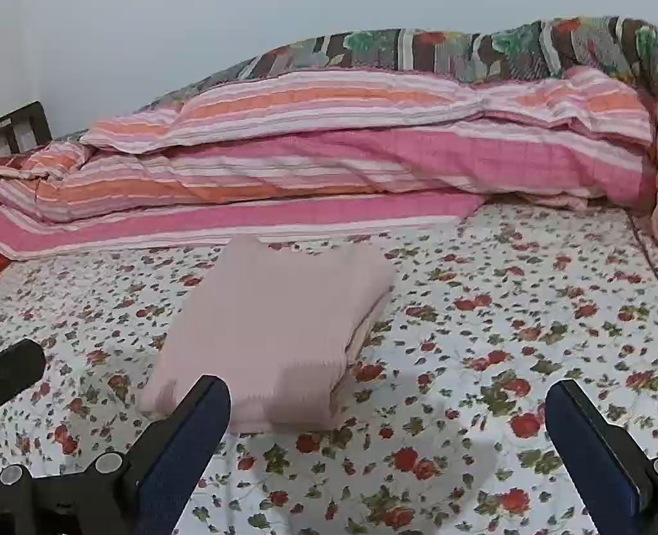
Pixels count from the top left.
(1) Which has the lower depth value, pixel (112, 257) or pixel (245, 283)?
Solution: pixel (245, 283)
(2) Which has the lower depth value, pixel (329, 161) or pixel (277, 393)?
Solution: pixel (277, 393)
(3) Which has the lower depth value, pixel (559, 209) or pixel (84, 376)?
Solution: pixel (84, 376)
